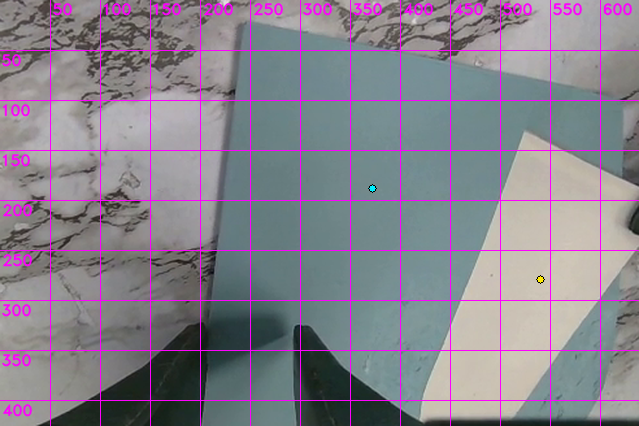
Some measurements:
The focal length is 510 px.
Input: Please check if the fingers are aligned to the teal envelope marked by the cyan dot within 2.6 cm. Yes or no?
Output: No
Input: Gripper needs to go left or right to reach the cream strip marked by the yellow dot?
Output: Right
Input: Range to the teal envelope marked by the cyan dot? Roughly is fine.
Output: Roughly 15 cm
